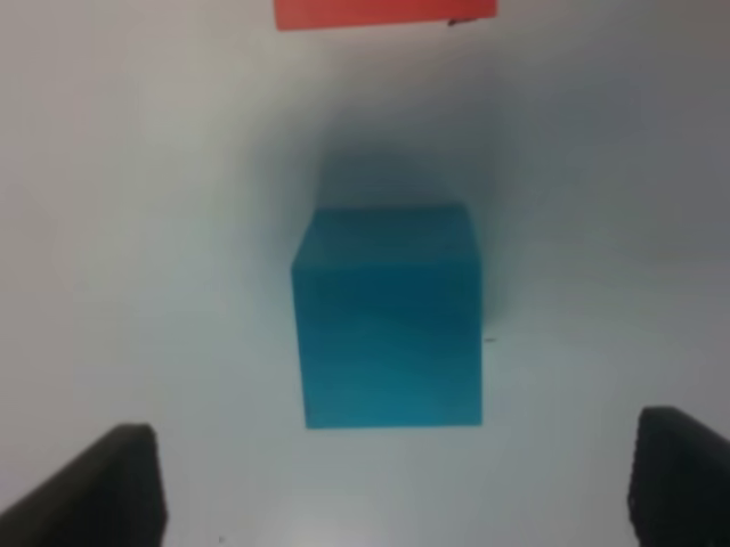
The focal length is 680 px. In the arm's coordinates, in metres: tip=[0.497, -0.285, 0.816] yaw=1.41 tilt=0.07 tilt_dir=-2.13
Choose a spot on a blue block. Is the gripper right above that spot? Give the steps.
Blue block: at (386, 279)
Going straight down, the gripper lands at: (393, 363)
Gap right in the image ≈ -0.002 m
Gap up in the image ≈ 0.019 m
Image right, in the arm's axes = (cos(yaw), sin(yaw)) = (cos(1.41), sin(1.41)) = (0.160, 0.987)
Image up, in the arm's axes = (-sin(yaw), cos(yaw)) = (-0.987, 0.160)
Move = gap right * image right + gap up * image up = -0.002 * (0.160, 0.987) + 0.019 * (-0.987, 0.160) = (-0.019, 0.001) m
Target = tip + move = (0.497, -0.285) + (-0.019, 0.001) = (0.478, -0.284) m
Distance to move = sqrt((-0.019)^2 + 0.001^2) = 0.019 m
Lined up (within 0.02 m)? 0.019 < 0.02, so yes
